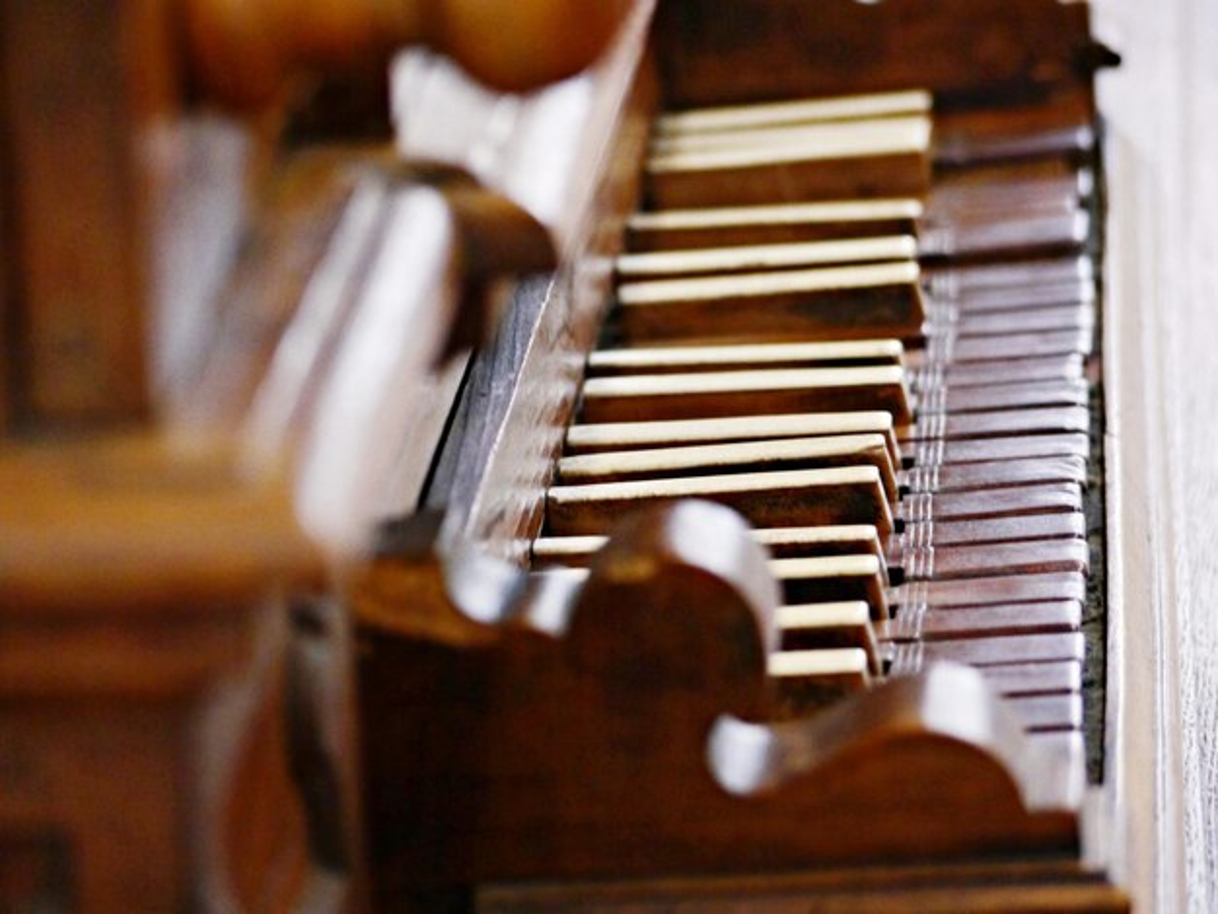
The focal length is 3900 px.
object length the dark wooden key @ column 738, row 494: 75 mm
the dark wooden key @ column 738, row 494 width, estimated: 11 mm
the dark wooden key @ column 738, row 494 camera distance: 863 mm
